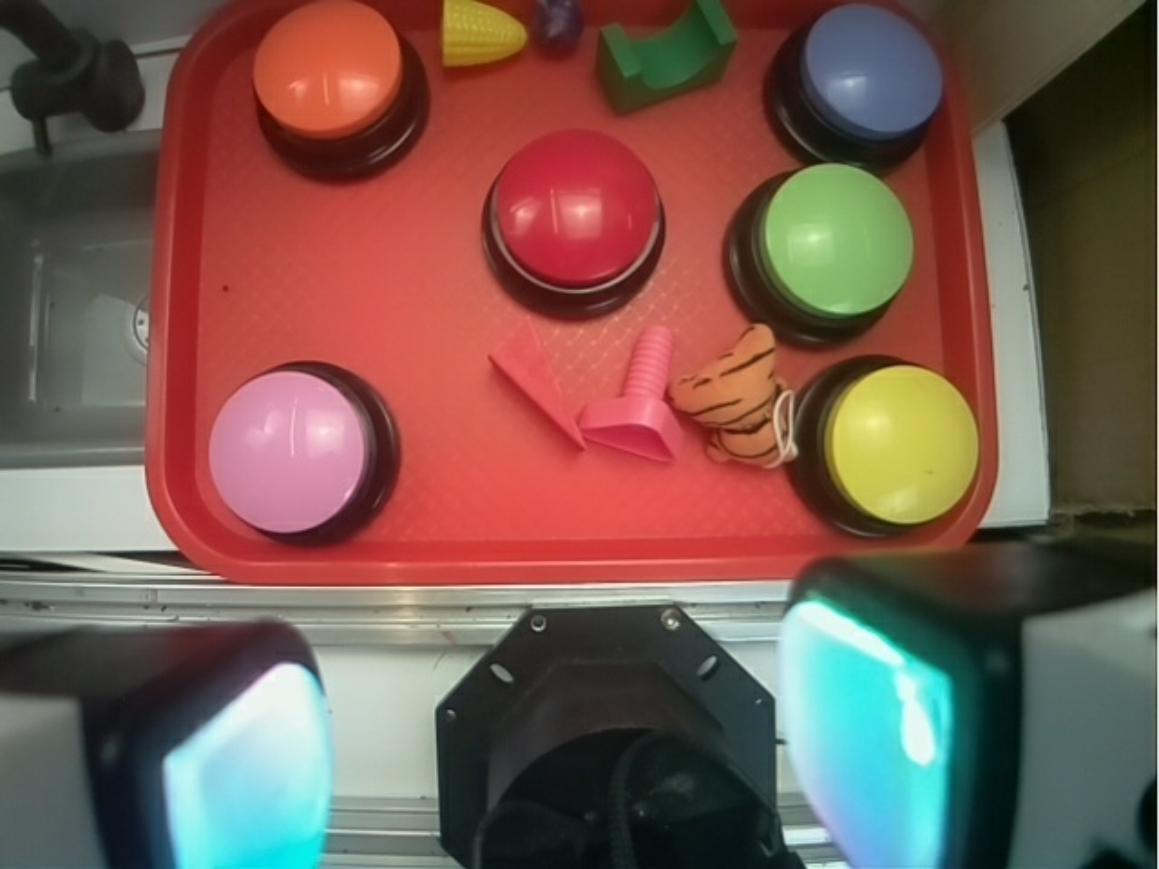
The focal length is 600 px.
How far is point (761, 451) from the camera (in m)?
0.263
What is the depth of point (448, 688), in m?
0.280
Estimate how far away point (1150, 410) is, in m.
0.260
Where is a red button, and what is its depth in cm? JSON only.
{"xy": [574, 210], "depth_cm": 25.6}
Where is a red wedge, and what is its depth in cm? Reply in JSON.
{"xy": [540, 384], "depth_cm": 25.9}
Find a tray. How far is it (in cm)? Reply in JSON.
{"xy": [191, 324], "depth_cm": 28.3}
